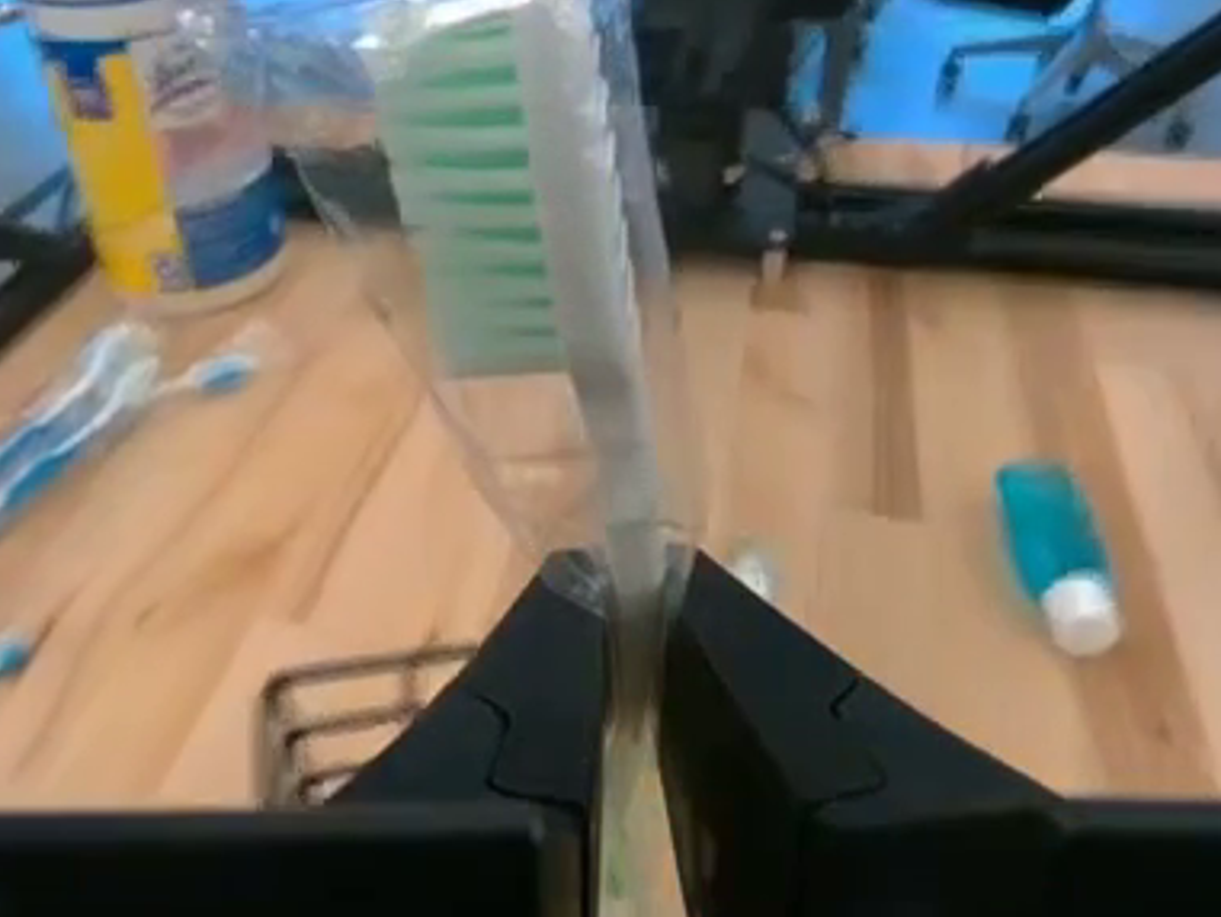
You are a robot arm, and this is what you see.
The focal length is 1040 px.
> Which way, left or right, should the robot turn its wrist to bring the small blue bottle @ <1046, 514> to the middle of the picture?
right
> Say the small blue bottle @ <1046, 514> is blown leftward. Does it drift toward the middle or the edge of the image?
the middle
